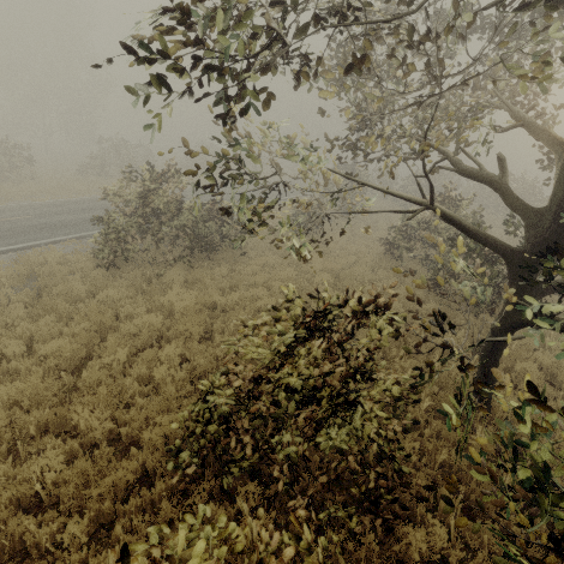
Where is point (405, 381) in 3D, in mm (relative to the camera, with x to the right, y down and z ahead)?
(1460, 1168, 4534)

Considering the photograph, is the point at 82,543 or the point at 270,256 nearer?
the point at 82,543

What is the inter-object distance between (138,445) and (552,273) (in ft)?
20.8

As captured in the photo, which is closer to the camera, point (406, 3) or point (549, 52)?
point (549, 52)

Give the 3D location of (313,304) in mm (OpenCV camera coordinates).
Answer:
(884, 601, 10543)

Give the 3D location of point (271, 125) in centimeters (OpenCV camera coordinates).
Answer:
(-16, -249, 605)

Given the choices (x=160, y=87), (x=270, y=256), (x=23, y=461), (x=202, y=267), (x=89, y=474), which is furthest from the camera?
(x=270, y=256)

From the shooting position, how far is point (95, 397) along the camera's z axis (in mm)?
6506

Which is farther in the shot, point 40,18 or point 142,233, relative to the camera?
point 40,18

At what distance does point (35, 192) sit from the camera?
2359 centimetres

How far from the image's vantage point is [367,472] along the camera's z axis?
14.6 feet

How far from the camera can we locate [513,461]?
357 centimetres

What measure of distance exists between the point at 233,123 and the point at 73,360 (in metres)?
6.33

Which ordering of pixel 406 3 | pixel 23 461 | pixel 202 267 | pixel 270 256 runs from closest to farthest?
pixel 406 3, pixel 23 461, pixel 202 267, pixel 270 256

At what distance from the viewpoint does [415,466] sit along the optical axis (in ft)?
19.7

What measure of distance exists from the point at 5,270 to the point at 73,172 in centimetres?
2616

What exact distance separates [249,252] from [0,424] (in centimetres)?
1067

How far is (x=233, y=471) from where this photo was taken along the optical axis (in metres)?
4.96

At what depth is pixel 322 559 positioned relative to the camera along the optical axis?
2125 mm

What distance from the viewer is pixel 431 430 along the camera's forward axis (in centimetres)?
665

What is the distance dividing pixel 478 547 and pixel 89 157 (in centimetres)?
3415

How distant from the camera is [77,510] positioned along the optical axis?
16.3ft

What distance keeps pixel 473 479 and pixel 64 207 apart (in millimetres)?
21189
